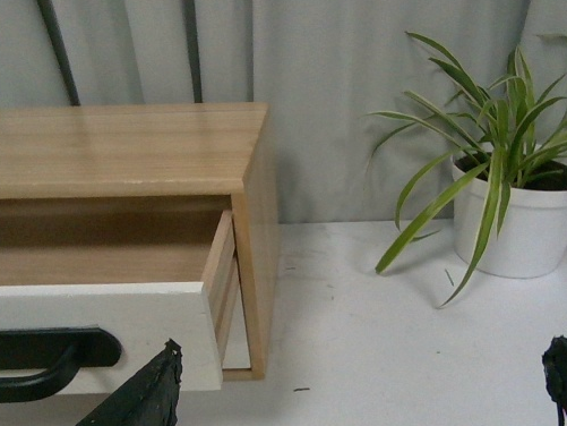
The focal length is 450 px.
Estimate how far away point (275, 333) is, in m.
0.491
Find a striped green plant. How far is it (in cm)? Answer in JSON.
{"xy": [498, 114], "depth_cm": 52.2}
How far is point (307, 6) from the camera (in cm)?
53.3
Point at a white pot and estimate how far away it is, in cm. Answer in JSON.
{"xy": [541, 218], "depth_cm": 50.4}
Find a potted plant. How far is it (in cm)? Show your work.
Location: (510, 171)
Endpoints: (519, 275), (522, 52)
Span in pixels = √((522 − 519)² + (275 − 52)²) = 223 px
Real span ≈ 27.4 cm
Distance from the camera = focal length × real span / span in pixels = 450 × 27.4 / 223 = 55.3 cm
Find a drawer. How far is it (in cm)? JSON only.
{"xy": [142, 269], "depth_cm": 37.5}
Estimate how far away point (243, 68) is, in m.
0.563
